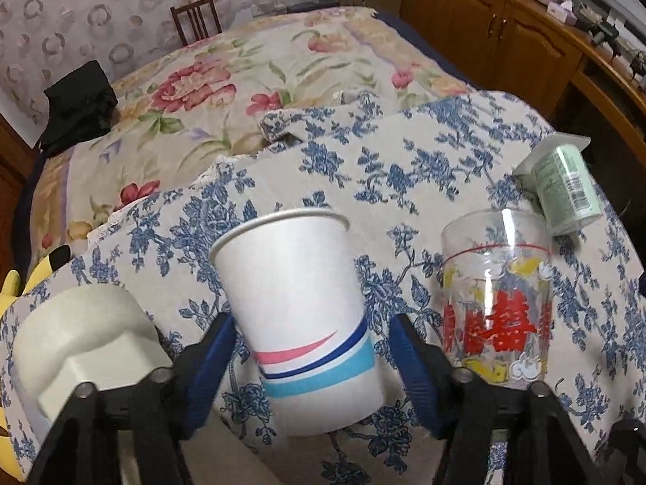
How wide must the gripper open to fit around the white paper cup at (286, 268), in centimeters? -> I'd put it at 4.9 centimeters.
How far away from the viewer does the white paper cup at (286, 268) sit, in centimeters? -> Roughly 10.3 centimeters from the viewpoint.
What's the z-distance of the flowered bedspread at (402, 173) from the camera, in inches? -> Looks like 7.6 inches.
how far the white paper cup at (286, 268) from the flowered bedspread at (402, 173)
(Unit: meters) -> I get 0.129 meters.
